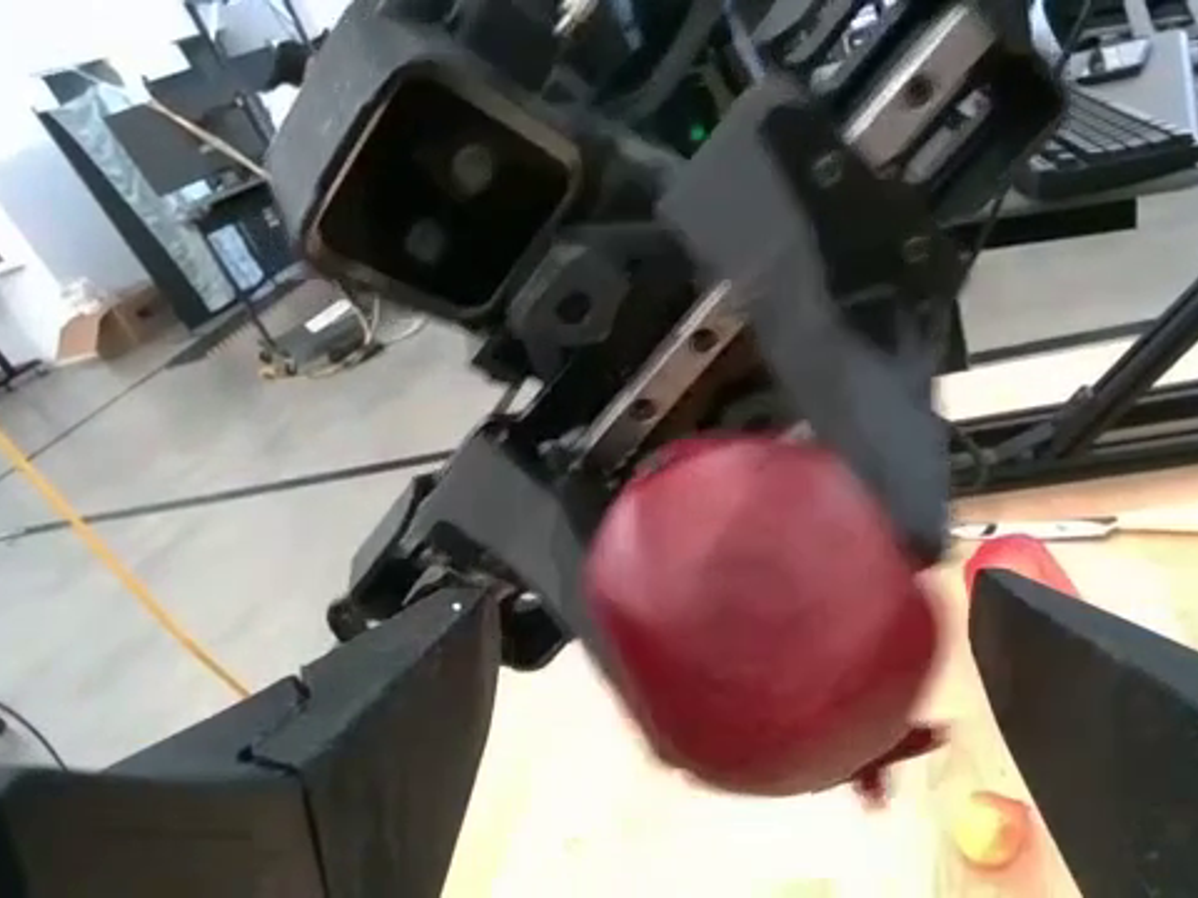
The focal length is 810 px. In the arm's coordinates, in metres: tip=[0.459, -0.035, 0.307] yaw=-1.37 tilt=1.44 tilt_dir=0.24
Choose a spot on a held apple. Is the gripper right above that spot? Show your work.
Held apple: pixel (764, 612)
Going straight down, the gripper lands at: (732, 597)
Error right in the image ≈ 0.005 m
Error up in the image ≈ -0.016 m
Image right, in the arm's axes = (cos(yaw), sin(yaw)) = (cos(-1.37), sin(-1.37)) = (0.199, -0.980)
Image up, in the arm's axes = (-sin(yaw), cos(yaw)) = (0.980, 0.199)
Move = error right · image right + error up · image up = 0.005 · (0.199, -0.980) + (-0.016) · (0.980, 0.199) = (-0.015, -0.008) m
New position = tip + move = (0.459, -0.035) + (-0.015, -0.008) = (0.444, -0.043) m
Distance to move = √((-0.015)² + (-0.008)²) = 0.017 m
Lined up (within 0.02 m)? 0.017 < 0.02, so yes
